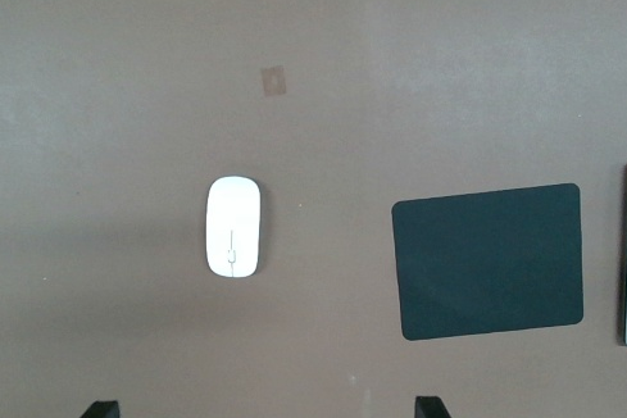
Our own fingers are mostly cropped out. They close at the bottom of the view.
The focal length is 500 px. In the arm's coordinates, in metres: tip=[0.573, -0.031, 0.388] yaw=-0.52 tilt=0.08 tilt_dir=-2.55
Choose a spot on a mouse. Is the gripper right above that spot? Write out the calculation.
Mouse: at (234, 201)
Where the gripper would land: (305, 218)
Gap right in the picture ≈ -0.076 m
Gap up in the picture ≈ 0.022 m
Picture right, in the arm's axes = (cos(yaw), sin(yaw)) = (cos(-0.52), sin(-0.52)) = (0.868, -0.497)
Picture up, in the arm's axes = (-sin(yaw), cos(yaw)) = (0.497, 0.868)
Move = gap right × picture right + gap up × picture up = -0.076 × (0.868, -0.497) + 0.022 × (0.497, 0.868) = (-0.055, 0.057) m
Target = tip + move = (0.573, -0.031) + (-0.055, 0.057) = (0.518, 0.026) m
Distance to move = √((-0.055)² + 0.057²) = 0.079 m
Lined up (within 0.02 m)? 0.079 ≥ 0.02, so no
